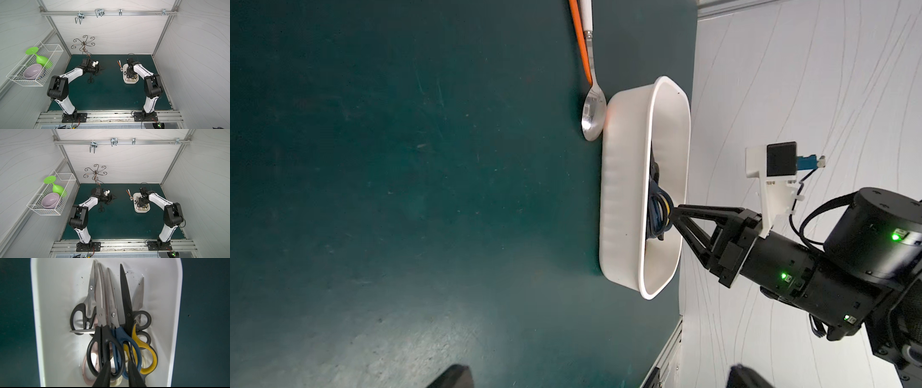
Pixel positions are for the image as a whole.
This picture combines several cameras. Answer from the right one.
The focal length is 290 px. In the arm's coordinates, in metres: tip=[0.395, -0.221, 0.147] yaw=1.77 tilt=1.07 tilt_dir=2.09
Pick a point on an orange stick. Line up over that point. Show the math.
Orange stick: pixel (578, 34)
Spot straight below the gripper: (397, 296)
Offset right in the image ≈ 0.168 m
Offset up in the image ≈ 0.180 m
Image right, in the arm's axes = (cos(yaw), sin(yaw)) = (cos(1.77), sin(1.77)) = (-0.198, 0.980)
Image up, in the arm's axes = (-sin(yaw), cos(yaw)) = (-0.980, -0.198)
Move = offset right · image right + offset up · image up = 0.168 · (-0.198, 0.980) + 0.180 · (-0.980, -0.198) = (-0.210, 0.129) m
Goal = tip + move = (0.395, -0.221) + (-0.210, 0.129) = (0.185, -0.092) m
Length of the move = √((-0.210)² + 0.129²) = 0.246 m
Lined up before the move (within 0.02 m)? 0.246 ≥ 0.02, so no
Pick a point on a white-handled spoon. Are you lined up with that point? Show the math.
White-handled spoon: pixel (593, 113)
Spot straight below the gripper: (397, 296)
Offset right in the image ≈ 0.189 m
Offset up in the image ≈ 0.117 m
Image right, in the arm's axes = (cos(yaw), sin(yaw)) = (cos(1.77), sin(1.77)) = (-0.198, 0.980)
Image up, in the arm's axes = (-sin(yaw), cos(yaw)) = (-0.980, -0.198)
Move = offset right · image right + offset up · image up = 0.189 · (-0.198, 0.980) + 0.117 · (-0.980, -0.198) = (-0.152, 0.162) m
Goal = tip + move = (0.395, -0.221) + (-0.152, 0.162) = (0.243, -0.059) m
Length of the move = √((-0.152)² + 0.162²) = 0.222 m
Lined up (within 0.02 m)? 0.222 ≥ 0.02, so no
